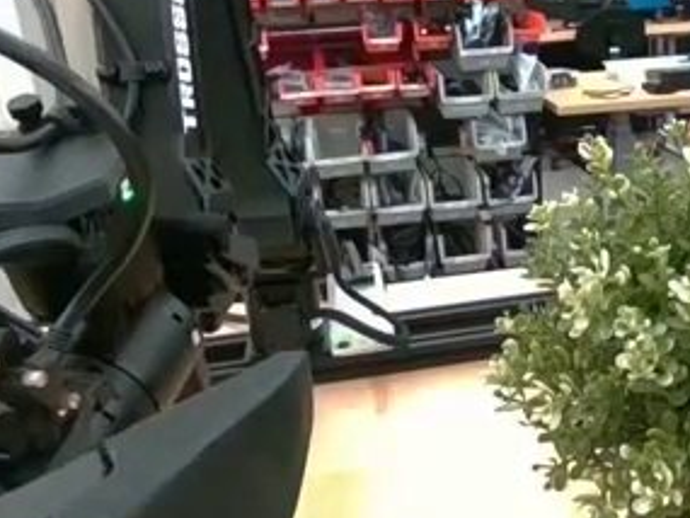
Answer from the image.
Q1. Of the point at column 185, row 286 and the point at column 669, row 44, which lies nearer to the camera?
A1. point at column 185, row 286

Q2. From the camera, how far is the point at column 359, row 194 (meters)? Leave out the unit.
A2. 2.24

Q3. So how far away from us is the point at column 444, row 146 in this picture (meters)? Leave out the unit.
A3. 2.32

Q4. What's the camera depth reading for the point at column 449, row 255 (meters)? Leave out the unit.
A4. 2.29

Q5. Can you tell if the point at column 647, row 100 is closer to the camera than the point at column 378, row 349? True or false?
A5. False.

